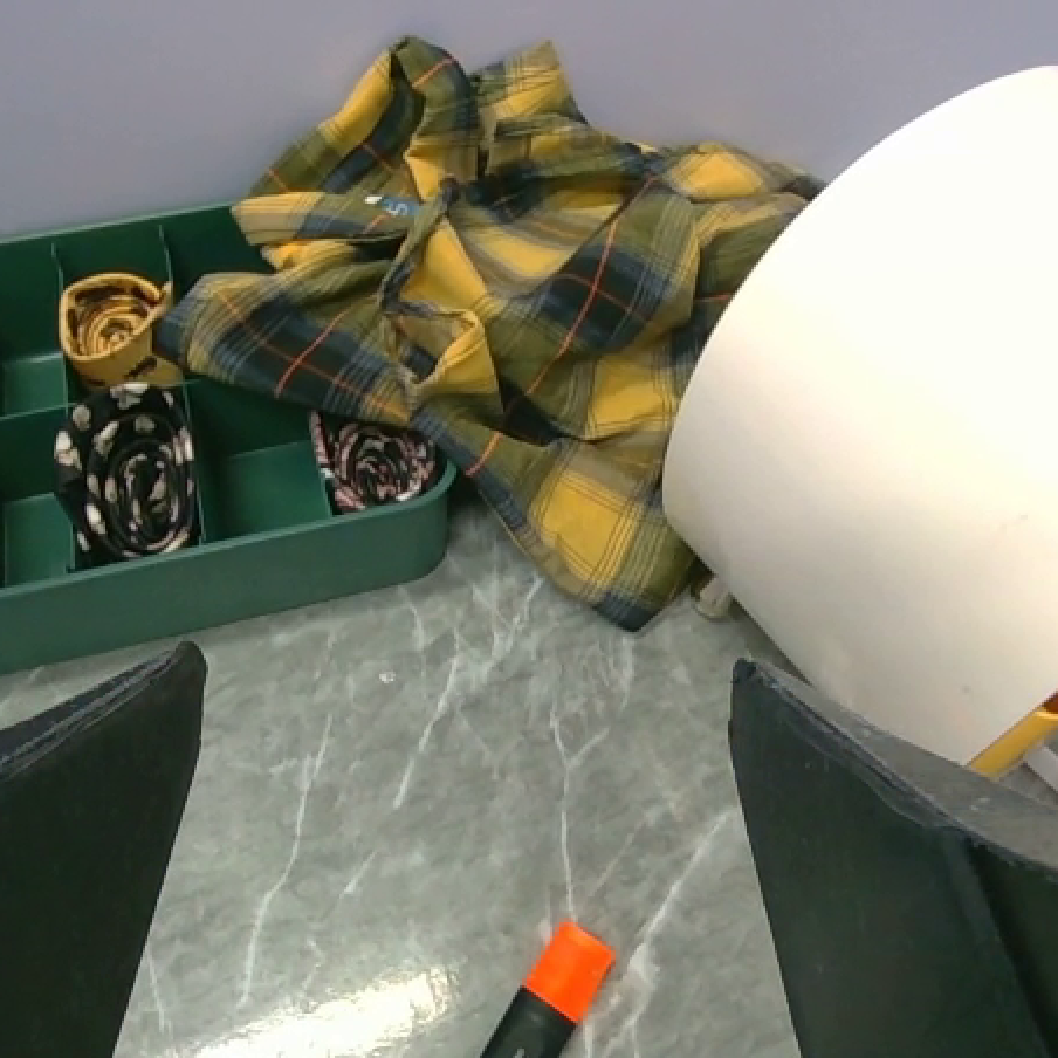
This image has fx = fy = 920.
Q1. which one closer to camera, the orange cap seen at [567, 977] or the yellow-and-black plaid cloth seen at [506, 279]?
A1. the orange cap

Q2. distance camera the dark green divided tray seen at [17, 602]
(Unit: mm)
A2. 396 mm

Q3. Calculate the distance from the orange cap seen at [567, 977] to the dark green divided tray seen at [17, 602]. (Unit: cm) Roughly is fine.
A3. 28 cm

